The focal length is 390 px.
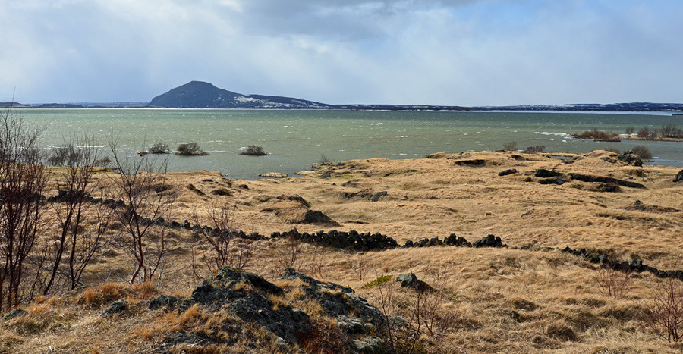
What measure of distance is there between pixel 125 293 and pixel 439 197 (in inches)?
1280

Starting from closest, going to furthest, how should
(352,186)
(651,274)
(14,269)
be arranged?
1. (14,269)
2. (651,274)
3. (352,186)

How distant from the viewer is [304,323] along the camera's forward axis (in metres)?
7.54

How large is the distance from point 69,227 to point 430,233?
19.0m

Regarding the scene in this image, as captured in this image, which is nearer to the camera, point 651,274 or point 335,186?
point 651,274

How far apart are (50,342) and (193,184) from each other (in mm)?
34909

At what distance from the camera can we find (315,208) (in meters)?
34.7

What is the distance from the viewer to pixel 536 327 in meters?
10.1

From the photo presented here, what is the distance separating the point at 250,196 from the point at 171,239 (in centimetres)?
1770

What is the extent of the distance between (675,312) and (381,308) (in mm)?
7166

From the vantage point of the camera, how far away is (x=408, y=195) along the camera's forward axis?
124ft

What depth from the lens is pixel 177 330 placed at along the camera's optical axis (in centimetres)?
633

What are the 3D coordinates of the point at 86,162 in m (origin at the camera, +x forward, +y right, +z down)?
(11.91, -7.73, -0.44)

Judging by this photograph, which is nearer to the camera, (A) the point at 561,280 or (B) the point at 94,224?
(A) the point at 561,280

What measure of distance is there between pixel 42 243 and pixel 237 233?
8079 mm

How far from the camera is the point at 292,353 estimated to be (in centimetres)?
651

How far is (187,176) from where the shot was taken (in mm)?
46719

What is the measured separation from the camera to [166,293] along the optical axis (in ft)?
30.5

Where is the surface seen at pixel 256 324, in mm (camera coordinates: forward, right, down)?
(6793, -1478, 2549)

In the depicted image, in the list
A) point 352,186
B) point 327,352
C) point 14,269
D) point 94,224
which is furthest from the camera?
point 352,186

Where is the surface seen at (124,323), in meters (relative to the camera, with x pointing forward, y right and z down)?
(6.72, -3.73, 2.51)

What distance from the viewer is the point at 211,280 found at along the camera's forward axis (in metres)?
7.82

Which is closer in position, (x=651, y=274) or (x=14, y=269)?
(x=14, y=269)
